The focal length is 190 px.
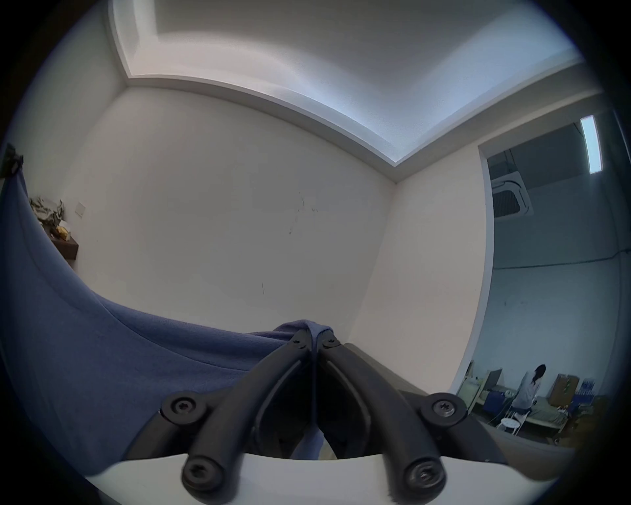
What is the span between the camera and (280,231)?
1.17 meters

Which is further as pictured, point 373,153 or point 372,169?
point 372,169

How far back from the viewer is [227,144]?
43.26 inches

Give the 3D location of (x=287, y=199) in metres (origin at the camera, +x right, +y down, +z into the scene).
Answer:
(-0.189, -0.354, 1.203)

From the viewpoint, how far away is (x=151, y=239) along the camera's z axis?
35.60 inches

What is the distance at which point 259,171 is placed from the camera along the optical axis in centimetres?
115.9

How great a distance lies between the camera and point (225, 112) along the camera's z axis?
1.10m

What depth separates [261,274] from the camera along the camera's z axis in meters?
1.11

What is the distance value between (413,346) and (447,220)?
26.89 inches

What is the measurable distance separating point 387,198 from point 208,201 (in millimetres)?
1367

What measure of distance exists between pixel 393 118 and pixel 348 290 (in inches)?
56.91

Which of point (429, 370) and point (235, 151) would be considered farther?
point (235, 151)

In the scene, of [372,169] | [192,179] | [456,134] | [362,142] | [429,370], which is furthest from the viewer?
[372,169]

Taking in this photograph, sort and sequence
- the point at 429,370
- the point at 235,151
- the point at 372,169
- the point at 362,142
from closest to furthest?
the point at 429,370
the point at 235,151
the point at 362,142
the point at 372,169

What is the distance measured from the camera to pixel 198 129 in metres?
1.03

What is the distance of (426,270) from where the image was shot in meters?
0.88

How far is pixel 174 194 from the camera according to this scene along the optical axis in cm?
97.0

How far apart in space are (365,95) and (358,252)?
1.27 meters

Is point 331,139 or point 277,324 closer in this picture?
point 277,324

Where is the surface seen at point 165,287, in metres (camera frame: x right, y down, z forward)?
(-0.945, 0.218, 0.916)

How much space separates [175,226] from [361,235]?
128.8 centimetres

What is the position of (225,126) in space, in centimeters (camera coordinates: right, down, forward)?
(-68.6, -95.7, 109.8)

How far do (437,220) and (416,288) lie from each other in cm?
41.2
